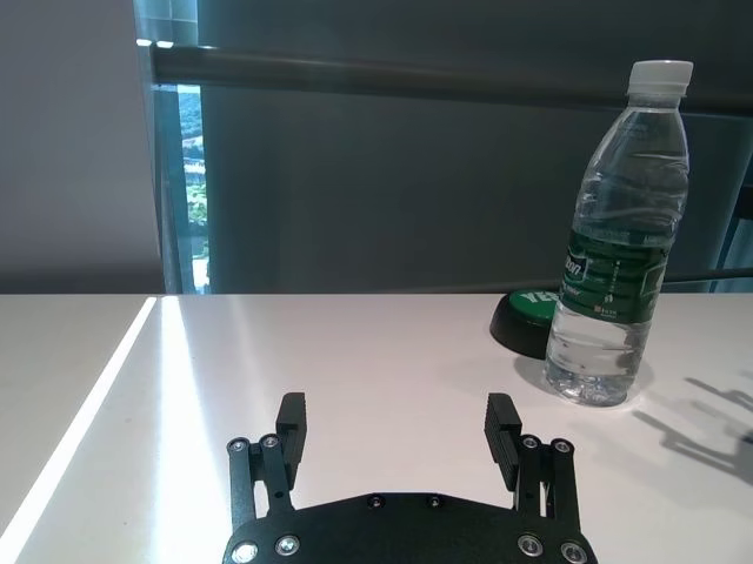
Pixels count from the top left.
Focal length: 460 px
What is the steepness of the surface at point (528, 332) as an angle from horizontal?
83°.
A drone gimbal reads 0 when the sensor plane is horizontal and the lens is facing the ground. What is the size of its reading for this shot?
69°.
